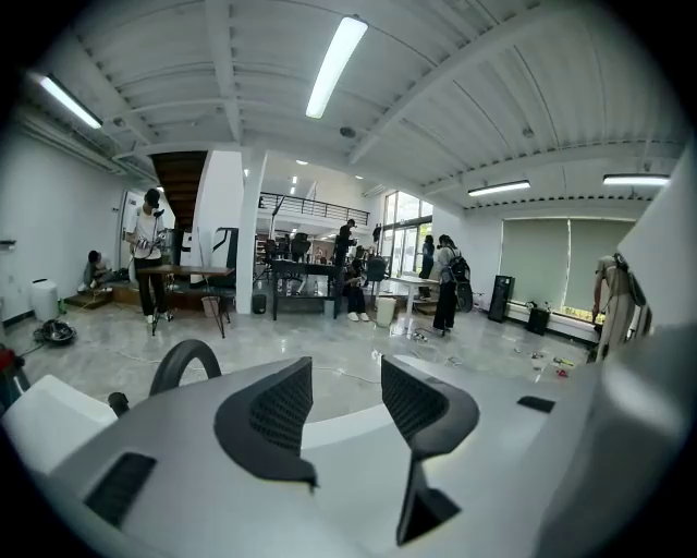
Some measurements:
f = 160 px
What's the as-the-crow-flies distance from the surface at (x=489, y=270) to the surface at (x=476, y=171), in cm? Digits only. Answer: 270.8
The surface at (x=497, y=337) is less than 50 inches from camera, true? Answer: no
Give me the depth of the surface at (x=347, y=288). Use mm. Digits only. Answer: 3003
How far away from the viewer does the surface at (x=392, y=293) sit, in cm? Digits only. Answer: 372.9
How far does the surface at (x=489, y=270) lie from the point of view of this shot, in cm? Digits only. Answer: 365.6
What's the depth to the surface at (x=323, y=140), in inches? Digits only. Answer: 88.6
